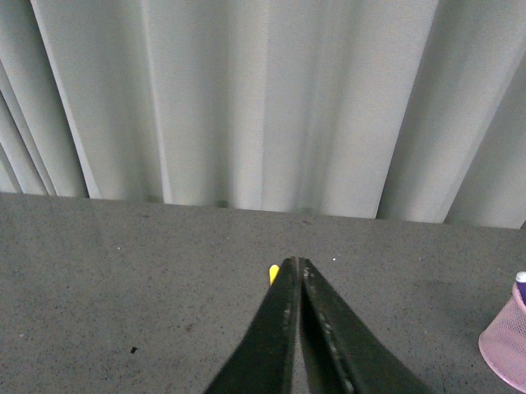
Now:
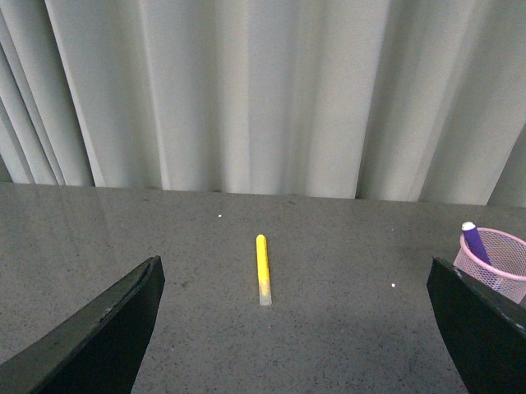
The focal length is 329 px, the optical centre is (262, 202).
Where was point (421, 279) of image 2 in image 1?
[456, 324]
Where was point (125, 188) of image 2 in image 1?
[122, 201]
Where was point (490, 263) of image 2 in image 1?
out of view
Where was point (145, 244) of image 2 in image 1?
[144, 273]
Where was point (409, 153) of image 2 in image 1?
[441, 171]
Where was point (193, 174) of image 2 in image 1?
[198, 187]
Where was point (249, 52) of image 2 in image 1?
[267, 56]
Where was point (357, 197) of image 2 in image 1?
[378, 216]
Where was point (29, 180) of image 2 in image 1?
[15, 190]
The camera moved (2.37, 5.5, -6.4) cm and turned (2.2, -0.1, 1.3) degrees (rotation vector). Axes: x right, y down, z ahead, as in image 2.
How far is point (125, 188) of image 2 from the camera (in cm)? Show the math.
Same point in image 1: (122, 201)
Lens distortion: small
Without the rotation = (122, 201) rotated by (-2.2, 0.1, -1.3) degrees = (123, 217)
Disparity in y = 217 - 188 = 29 px
Pixels from centre = 217 - 202 = 15 px
Depth = (focal length * move down - pixels from centre * move ahead) / disparity = (329 * 5.5 - 15 * (-6.4)) / 29 = (1809.5 - (-96)) / 29 = 1905.5 / 29 = 65.7 cm
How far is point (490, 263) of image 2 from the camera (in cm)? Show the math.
Same point in image 1: out of view, so can't triangulate
Depth ≈ 41.6 cm
